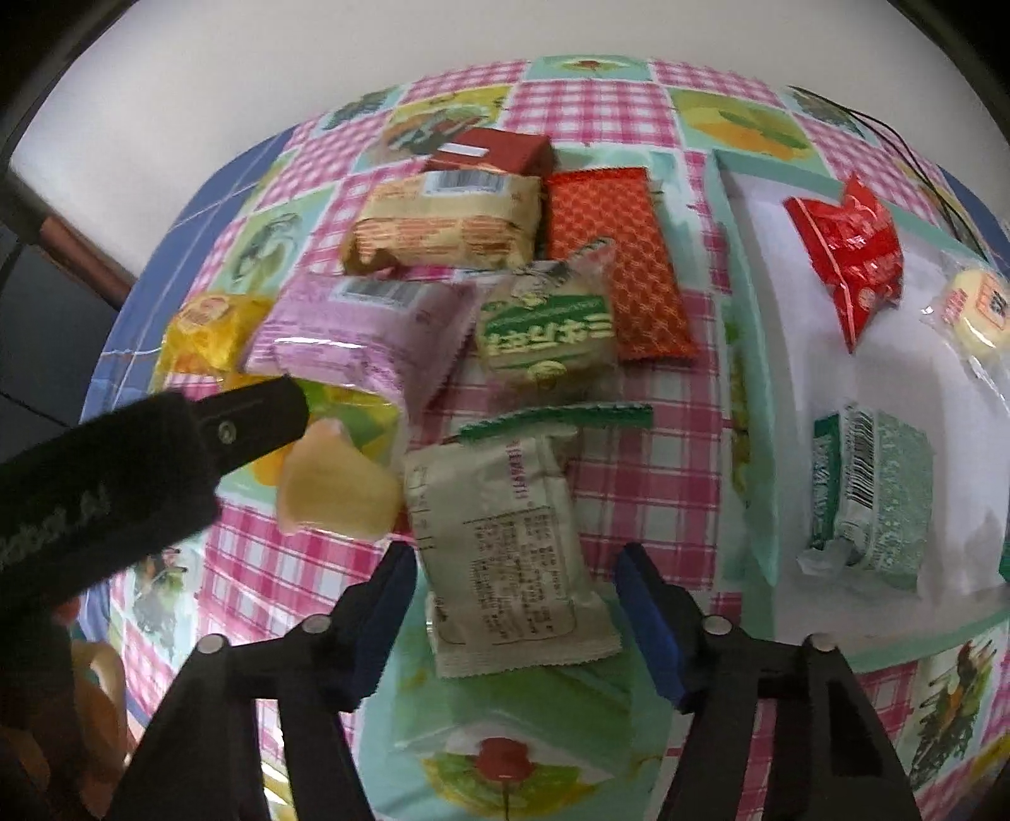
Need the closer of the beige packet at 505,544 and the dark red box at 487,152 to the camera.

beige packet

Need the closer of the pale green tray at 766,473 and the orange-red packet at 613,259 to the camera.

pale green tray

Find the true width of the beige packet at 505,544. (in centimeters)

4.8

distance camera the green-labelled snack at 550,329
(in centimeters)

12.7

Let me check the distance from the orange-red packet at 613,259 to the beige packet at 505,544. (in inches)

4.5

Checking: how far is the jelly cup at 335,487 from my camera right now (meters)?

0.118

